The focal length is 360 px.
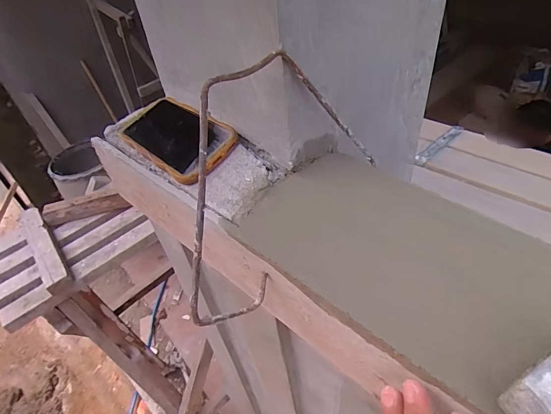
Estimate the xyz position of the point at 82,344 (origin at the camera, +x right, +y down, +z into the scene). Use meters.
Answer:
(-1.138, 0.808, 2.125)

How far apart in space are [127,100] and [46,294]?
1.874 m

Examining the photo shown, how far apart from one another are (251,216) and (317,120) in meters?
0.114

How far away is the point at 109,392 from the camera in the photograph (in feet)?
6.588

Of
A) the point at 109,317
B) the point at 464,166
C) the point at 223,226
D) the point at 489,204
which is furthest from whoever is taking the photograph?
the point at 109,317

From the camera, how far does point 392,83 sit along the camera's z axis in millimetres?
414

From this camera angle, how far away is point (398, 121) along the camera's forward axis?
0.464 metres

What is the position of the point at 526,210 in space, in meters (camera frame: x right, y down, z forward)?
(0.501, 0.007, 0.721)

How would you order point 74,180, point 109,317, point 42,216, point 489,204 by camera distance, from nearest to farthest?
point 489,204
point 42,216
point 109,317
point 74,180

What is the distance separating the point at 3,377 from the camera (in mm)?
2075

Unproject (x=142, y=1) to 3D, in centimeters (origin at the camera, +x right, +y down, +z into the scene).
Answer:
(-14.8, -22.9, 40.3)

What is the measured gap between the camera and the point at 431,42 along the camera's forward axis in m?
0.431

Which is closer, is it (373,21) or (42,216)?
(373,21)

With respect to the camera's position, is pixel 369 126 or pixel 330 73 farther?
pixel 369 126

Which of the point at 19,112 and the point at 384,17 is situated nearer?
the point at 384,17

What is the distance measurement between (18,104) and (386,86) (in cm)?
259.5

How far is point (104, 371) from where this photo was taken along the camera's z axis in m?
2.072

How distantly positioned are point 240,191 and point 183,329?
6.578 ft

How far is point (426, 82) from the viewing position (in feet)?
1.525

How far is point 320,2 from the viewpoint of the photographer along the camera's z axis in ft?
0.943

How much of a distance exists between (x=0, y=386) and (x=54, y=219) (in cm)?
167.9

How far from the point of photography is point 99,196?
1017 millimetres

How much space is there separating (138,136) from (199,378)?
107.9cm
